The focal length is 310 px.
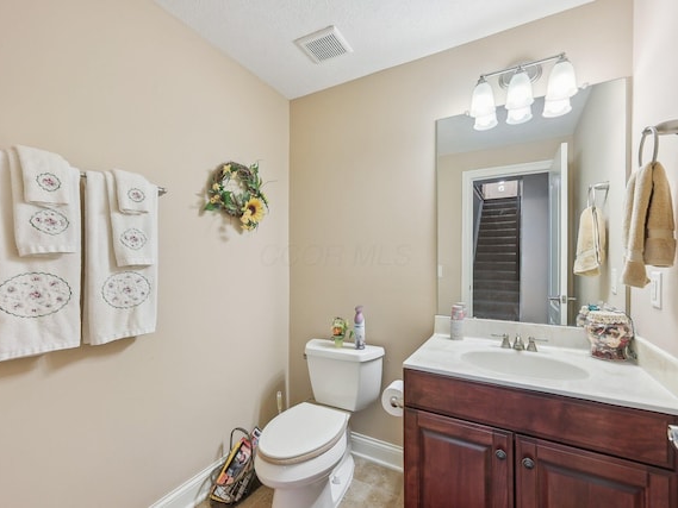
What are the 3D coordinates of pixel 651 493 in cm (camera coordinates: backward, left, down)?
(-89, -89, 68)

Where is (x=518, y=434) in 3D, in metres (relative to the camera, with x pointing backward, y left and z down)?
(-1.06, -0.62, 0.62)

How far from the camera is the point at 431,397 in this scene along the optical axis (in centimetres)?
121

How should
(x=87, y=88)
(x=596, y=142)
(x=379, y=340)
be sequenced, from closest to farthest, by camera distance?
(x=87, y=88)
(x=596, y=142)
(x=379, y=340)

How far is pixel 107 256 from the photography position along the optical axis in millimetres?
1158

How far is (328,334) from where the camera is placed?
2.07 metres

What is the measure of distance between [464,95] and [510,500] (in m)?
1.82

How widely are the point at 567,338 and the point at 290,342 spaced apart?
163cm

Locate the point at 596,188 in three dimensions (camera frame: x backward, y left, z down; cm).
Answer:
(-141, -116, -30)

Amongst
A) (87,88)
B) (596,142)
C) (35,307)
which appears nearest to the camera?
(35,307)

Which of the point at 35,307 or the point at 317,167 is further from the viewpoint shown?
the point at 317,167

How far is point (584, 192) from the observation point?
1.43 meters

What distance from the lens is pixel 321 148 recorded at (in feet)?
6.90

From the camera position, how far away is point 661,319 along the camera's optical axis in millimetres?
1063

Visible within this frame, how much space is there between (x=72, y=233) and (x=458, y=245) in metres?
1.70

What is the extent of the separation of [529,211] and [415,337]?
2.95ft

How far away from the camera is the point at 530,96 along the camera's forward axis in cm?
147

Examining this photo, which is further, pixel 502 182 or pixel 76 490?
pixel 502 182

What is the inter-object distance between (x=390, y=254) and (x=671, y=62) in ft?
4.29

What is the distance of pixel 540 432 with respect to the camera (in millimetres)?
1030

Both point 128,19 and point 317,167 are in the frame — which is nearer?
point 128,19

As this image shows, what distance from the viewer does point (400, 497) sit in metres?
1.61

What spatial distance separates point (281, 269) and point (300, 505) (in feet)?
4.28
